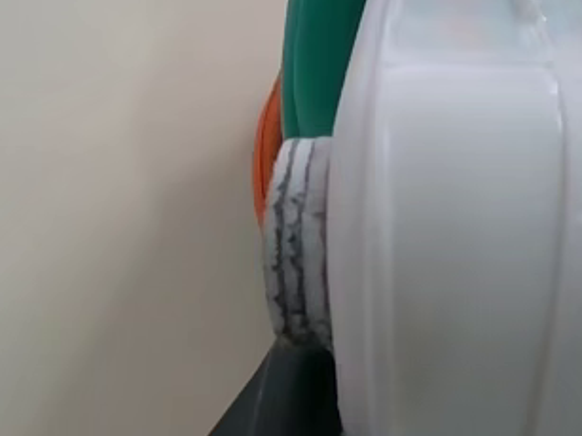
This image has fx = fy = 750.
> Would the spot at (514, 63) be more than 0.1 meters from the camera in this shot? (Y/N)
N
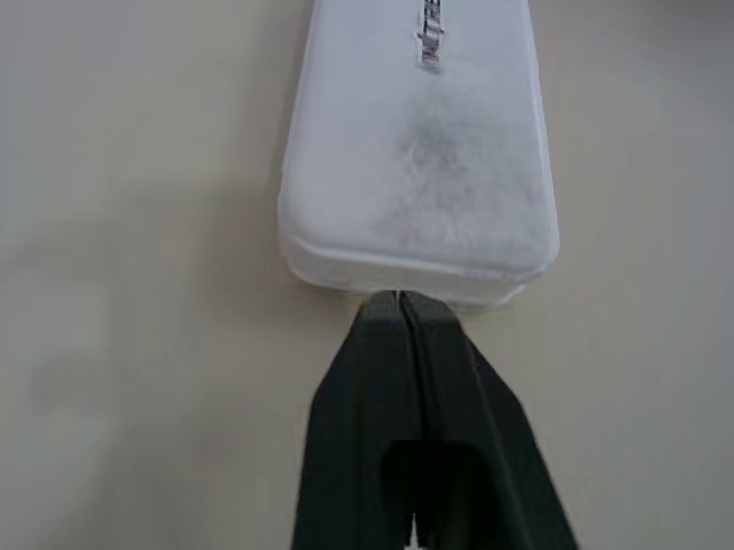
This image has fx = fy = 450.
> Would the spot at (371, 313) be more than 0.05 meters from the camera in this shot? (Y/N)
Y
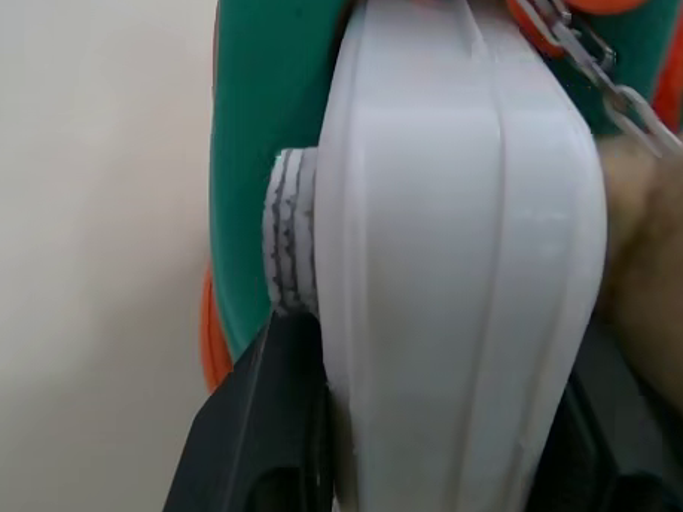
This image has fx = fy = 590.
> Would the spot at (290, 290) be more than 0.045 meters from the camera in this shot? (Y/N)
Y
